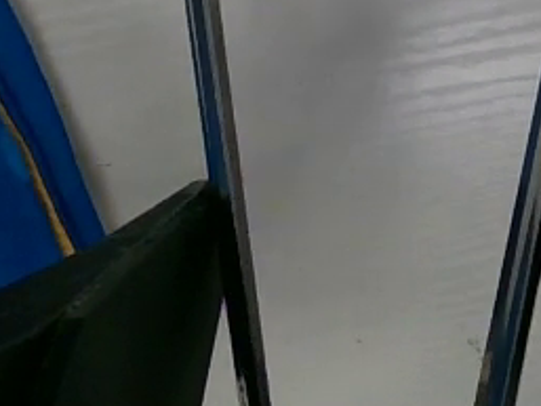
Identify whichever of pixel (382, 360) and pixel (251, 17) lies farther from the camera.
Pixel (382, 360).
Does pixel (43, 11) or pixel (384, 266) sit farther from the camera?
Pixel (384, 266).
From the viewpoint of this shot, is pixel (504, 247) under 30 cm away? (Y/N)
Y.
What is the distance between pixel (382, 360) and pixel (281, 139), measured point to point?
Approx. 7.3 cm.
